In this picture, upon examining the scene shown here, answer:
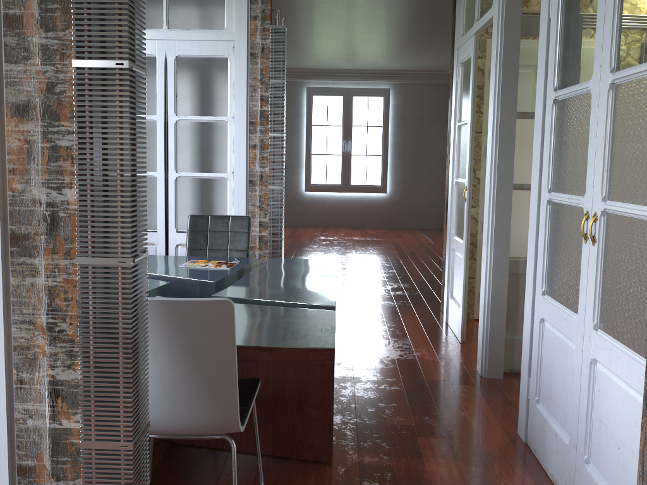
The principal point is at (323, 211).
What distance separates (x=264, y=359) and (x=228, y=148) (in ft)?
8.53

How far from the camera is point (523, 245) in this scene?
3.44m

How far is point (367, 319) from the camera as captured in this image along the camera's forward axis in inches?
182

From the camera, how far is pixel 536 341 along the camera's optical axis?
2.52 meters

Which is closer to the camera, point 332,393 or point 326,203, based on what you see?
point 332,393

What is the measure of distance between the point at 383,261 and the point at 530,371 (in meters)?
4.68

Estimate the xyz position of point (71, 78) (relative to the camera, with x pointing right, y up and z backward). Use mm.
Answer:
(-514, 270, -1140)

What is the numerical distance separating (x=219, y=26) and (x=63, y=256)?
3.74m

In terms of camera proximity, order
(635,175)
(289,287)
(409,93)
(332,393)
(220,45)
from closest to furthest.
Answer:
(635,175)
(332,393)
(289,287)
(220,45)
(409,93)

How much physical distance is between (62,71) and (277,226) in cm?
320

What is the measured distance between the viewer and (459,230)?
4.26 m

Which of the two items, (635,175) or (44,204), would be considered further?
(635,175)

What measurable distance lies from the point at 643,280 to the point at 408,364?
213 cm

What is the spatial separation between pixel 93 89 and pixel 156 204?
368 cm

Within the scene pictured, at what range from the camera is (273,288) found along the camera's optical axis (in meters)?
2.79

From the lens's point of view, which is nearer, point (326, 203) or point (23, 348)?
point (23, 348)

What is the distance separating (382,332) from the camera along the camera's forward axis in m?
4.27

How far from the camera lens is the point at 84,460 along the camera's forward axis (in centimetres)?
119

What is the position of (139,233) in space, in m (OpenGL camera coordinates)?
(-0.40, -0.05, -1.22)

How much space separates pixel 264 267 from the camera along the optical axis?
3.32m

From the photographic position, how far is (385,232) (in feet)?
33.8

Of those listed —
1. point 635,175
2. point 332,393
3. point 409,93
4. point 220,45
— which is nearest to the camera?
point 635,175

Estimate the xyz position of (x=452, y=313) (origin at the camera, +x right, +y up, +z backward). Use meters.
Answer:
(1.00, -0.80, -4.37)
